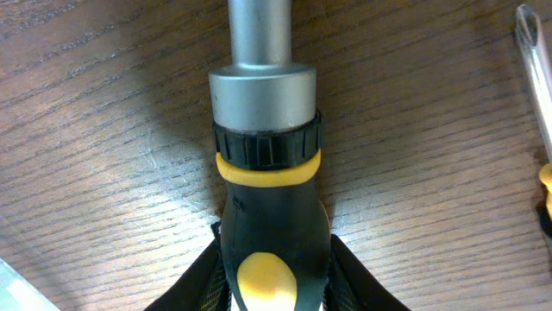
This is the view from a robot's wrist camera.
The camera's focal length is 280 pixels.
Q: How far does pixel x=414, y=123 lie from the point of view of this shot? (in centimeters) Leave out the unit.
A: 7.7
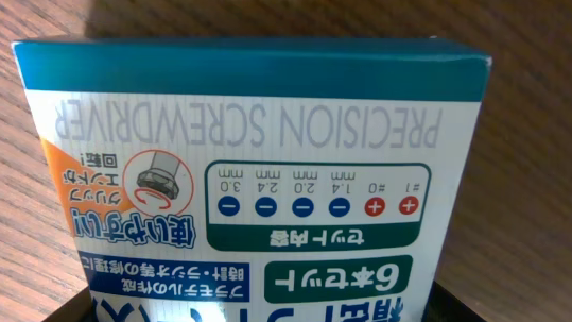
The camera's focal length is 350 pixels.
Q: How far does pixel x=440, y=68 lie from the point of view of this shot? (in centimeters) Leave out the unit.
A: 5.2
